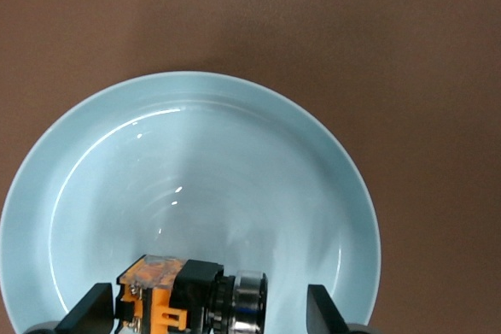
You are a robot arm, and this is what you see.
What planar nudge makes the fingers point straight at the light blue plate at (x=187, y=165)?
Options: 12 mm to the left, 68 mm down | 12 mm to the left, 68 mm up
12 mm to the left, 68 mm up
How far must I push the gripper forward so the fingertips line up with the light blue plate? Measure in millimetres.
14 mm
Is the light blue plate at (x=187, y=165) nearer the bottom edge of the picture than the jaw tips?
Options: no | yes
no
